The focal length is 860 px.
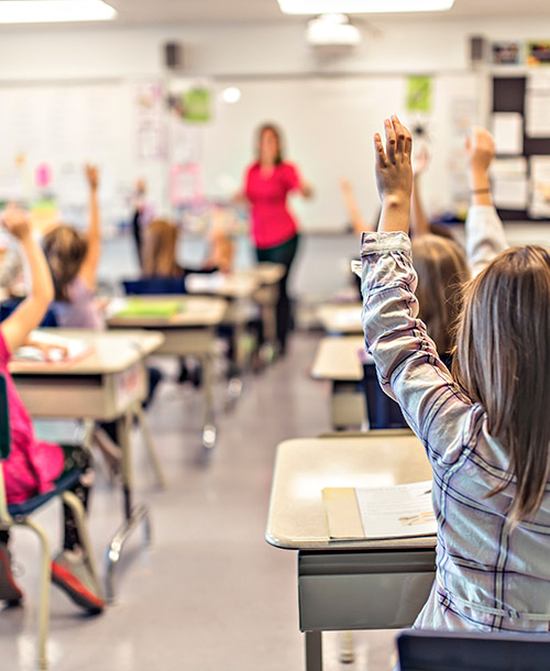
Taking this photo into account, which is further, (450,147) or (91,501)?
(450,147)

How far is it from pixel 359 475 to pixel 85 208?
5.90m

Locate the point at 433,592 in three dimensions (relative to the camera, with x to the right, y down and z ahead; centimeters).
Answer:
(23, 36, 122)

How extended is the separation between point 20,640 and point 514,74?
5.70m

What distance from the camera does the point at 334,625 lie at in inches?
56.4

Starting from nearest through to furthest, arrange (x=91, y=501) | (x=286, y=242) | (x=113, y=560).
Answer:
(x=113, y=560) → (x=91, y=501) → (x=286, y=242)

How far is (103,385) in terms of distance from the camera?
2.65m

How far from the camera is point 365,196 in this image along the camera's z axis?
6.94 m

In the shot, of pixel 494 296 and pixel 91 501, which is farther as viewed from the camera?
pixel 91 501

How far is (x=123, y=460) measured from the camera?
2.88 meters

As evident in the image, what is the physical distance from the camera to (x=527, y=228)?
684 cm

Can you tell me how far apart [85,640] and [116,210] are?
16.9 ft

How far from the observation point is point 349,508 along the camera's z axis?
1.49m

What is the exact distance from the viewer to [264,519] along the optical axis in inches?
127

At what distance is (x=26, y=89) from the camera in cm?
700

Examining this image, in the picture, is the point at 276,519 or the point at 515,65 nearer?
the point at 276,519

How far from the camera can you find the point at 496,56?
21.6 feet

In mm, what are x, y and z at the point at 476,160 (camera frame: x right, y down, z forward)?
(488, -424, 2082)

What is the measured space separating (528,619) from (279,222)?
5271 millimetres

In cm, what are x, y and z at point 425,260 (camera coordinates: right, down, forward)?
(36, -18, 206)

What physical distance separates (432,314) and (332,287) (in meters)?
5.14

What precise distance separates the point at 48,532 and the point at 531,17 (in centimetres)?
537

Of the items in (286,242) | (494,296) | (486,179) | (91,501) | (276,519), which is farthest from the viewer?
(286,242)
